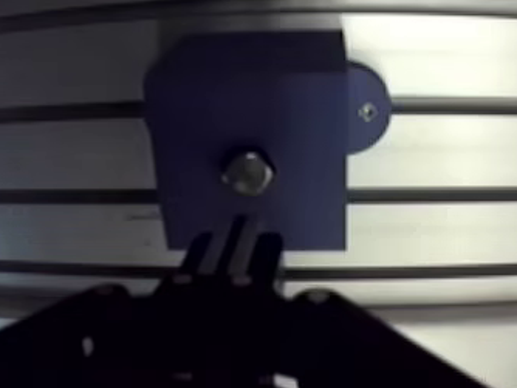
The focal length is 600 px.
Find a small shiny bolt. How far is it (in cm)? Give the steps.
Pixel: (248, 173)
Edges: (233, 189), (265, 157)
Apparent size = √((265 − 233)² + (189 − 157)²) = 45 px
Physical size ≈ 1.7 cm
Distance from the camera = focal length × physical size / apparent size = 600 × 1.7 / 45 = 22.7 cm
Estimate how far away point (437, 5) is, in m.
0.269
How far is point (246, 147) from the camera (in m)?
0.217
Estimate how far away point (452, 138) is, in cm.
29.4
